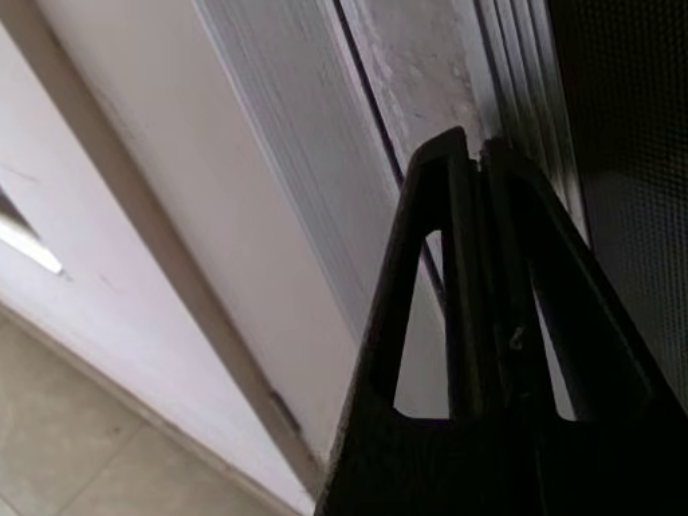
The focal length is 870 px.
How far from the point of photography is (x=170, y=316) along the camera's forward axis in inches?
43.61

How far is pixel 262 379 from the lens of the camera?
1.163 meters

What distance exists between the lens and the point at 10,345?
82.32 inches

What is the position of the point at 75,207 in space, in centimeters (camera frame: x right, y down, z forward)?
(-30.9, -6.2, 103.4)

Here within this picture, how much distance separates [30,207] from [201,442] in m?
0.631

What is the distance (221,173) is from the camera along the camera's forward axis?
2.458ft

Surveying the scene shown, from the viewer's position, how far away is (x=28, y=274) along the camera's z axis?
5.182 feet

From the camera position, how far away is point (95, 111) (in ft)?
2.770

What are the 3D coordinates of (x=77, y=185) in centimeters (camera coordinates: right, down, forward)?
(-28.5, -8.1, 95.6)

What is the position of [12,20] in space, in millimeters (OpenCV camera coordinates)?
(-290, -210, 771)

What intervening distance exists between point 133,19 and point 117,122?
0.663ft

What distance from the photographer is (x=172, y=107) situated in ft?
2.368

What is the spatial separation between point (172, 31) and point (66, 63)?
0.228 metres

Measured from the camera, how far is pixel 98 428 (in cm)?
184.1

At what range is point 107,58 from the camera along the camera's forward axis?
73.3cm
